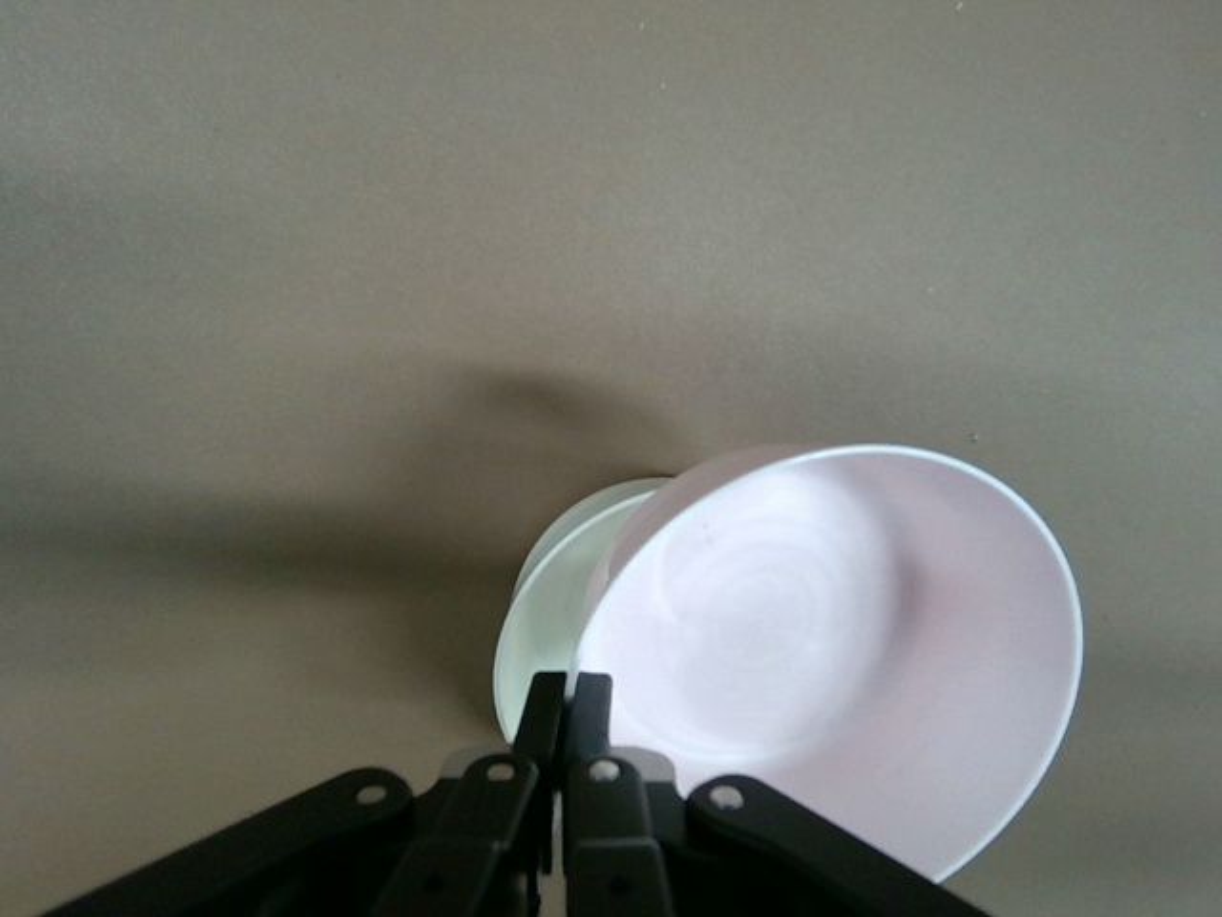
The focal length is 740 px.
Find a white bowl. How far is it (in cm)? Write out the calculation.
Position in the image: (564, 575)
Opposite edges: (496, 714), (613, 486)
Span in the image = √((613 - 496)² + (714 - 486)²) = 256 px
Real span ≈ 8.1 cm
Distance = focal length × real span / span in the image = 740 × 8.1 / 256 = 23.4 cm
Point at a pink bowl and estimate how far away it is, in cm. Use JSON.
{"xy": [841, 633], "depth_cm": 20.0}
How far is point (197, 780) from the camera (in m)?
0.245
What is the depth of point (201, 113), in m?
0.196
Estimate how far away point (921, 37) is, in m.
0.239
